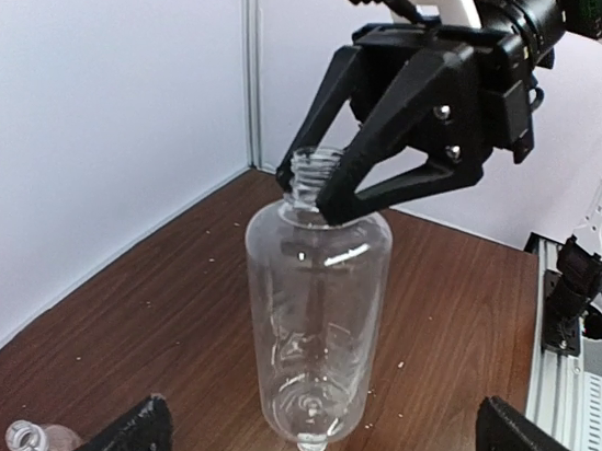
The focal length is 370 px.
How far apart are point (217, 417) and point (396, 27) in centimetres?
42.4

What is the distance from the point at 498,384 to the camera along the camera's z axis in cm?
41.1

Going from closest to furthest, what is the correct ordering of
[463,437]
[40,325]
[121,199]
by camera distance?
[463,437]
[40,325]
[121,199]

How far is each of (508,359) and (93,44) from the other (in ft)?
2.616

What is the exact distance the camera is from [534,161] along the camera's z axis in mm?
619

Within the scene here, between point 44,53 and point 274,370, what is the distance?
1.814 feet

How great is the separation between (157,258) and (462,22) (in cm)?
61.4

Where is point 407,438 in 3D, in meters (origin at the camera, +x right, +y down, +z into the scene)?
(0.120, 0.245, 0.362)

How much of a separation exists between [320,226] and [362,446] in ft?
1.081

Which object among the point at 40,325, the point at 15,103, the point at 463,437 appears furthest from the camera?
the point at 40,325

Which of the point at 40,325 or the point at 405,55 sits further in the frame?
the point at 40,325

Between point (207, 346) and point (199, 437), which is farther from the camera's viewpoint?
point (207, 346)

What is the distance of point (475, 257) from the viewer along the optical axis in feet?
2.082

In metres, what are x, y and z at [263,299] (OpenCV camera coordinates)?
(-0.017, 0.033, 0.161)

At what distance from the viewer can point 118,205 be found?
0.636 meters

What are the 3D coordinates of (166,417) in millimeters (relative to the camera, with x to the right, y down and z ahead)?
(-40, 55, 93)

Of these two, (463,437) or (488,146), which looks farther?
(463,437)

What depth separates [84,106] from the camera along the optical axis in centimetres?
51.6

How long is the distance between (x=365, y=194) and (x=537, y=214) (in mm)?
698

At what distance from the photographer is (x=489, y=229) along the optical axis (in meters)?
0.740

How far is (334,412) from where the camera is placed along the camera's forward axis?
7.47 inches

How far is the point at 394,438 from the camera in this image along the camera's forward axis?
1.194ft

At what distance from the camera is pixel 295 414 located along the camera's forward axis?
18.6 cm
